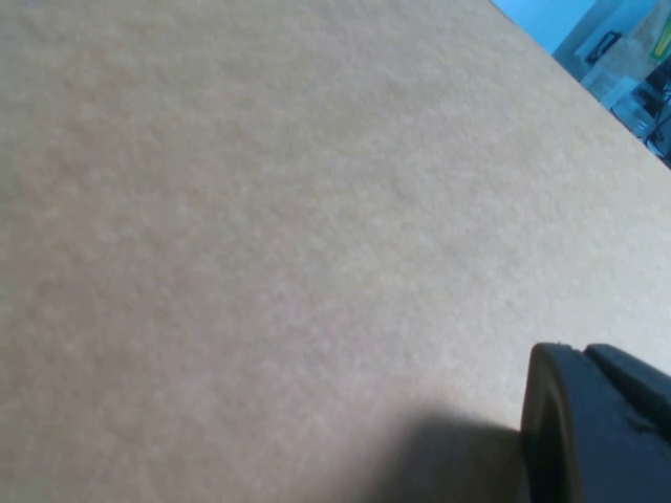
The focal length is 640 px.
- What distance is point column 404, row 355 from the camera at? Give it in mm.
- about 122 millimeters
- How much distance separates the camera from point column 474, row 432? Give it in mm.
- about 119 millimeters
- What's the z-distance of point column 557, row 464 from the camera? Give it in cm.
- about 9.7 centimeters
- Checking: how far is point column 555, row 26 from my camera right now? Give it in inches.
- about 37.9 inches
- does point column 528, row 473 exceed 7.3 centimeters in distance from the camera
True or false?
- true
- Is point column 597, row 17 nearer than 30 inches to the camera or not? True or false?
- false
